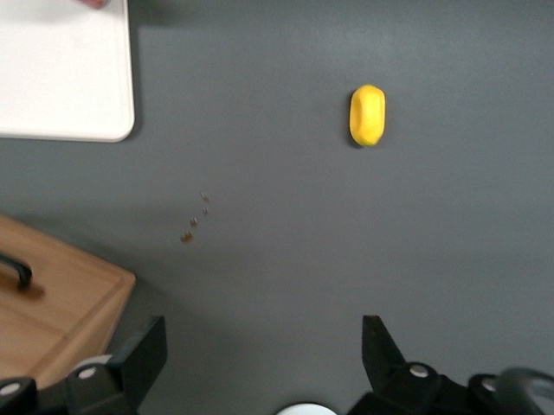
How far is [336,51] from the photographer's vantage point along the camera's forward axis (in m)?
0.464

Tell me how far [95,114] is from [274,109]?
0.256 metres

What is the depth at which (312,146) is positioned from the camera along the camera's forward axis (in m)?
0.501

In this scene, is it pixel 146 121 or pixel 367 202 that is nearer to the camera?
pixel 146 121

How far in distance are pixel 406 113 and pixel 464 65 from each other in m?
0.103

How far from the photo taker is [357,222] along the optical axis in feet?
1.770

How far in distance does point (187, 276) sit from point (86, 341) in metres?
0.181

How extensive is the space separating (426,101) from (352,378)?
51.0 cm

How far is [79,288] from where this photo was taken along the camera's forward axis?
1.505ft

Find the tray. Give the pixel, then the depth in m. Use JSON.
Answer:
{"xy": [61, 78], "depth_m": 0.459}

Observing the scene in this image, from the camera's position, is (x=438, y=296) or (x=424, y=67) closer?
(x=424, y=67)

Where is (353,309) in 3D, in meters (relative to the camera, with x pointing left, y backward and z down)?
(-0.128, -0.587, 0.179)

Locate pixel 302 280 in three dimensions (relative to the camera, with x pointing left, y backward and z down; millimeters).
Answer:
(-36, -567, 124)

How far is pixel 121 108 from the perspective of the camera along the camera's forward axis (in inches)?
18.56

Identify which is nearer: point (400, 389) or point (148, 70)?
point (400, 389)

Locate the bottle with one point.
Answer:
(93, 4)

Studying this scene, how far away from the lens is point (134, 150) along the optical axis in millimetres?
494

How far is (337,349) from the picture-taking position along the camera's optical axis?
0.612 m

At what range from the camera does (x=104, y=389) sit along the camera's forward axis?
0.290ft
